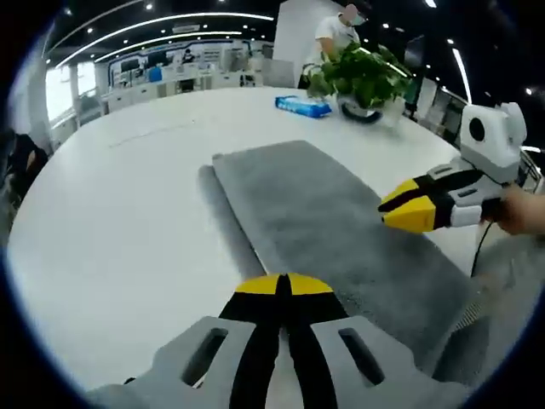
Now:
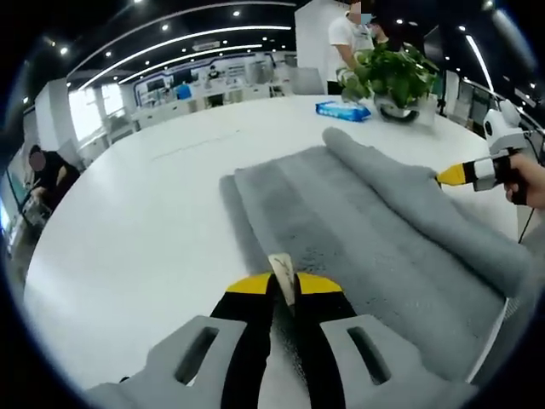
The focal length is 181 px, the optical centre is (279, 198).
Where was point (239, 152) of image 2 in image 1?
[188, 143]
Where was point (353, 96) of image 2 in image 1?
[318, 92]
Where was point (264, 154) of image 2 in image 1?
[210, 147]
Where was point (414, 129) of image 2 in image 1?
[375, 129]
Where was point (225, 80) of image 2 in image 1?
[198, 65]
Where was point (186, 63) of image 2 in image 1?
[164, 44]
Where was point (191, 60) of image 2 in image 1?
[168, 42]
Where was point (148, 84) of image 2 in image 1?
[122, 64]
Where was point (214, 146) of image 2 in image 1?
[167, 137]
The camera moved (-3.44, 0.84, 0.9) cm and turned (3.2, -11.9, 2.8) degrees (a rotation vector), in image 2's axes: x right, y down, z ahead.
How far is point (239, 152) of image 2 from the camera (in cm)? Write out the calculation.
In image 1: (188, 143)
Lens distortion: too large to triangulate
Estimated depth ≈ 32.3 cm
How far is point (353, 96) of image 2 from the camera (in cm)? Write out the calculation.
In image 1: (318, 92)
Lens distortion: too large to triangulate
Estimated depth ≈ 52.8 cm
